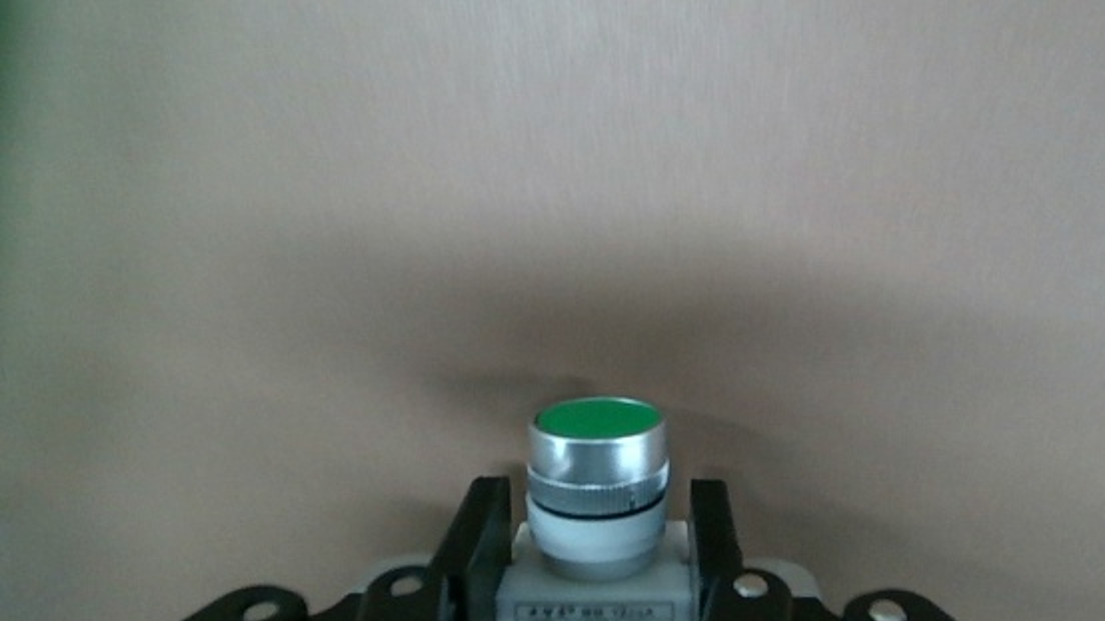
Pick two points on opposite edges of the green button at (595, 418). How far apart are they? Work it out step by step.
True size ≈ 2.4 cm
Edges: (536, 418), (660, 418)
Size in pixels = 660 - 536 = 124 px
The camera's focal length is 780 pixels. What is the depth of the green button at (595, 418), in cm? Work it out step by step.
Distance = focal length * true size / size in pixels = 780 * 2.4 / 124 = 15.1 cm
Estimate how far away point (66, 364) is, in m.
0.167
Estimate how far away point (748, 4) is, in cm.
16.3
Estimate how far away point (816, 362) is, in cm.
17.1
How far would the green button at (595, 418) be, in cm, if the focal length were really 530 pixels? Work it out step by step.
Distance = focal length * true size / size in pixels = 530 * 2.4 / 124 = 10.3 cm
